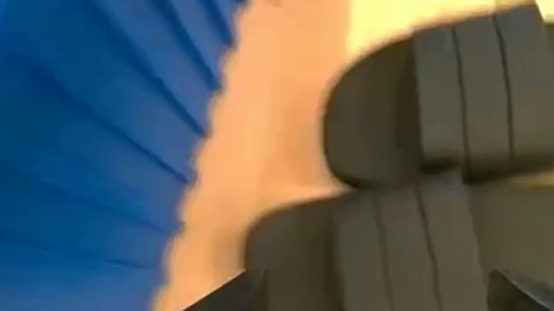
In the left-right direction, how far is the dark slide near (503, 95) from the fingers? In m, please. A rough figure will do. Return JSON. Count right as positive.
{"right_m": 0.08}

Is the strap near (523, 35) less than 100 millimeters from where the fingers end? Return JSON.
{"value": false}

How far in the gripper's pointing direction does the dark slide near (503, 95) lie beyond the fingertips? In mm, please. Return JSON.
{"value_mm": 158}

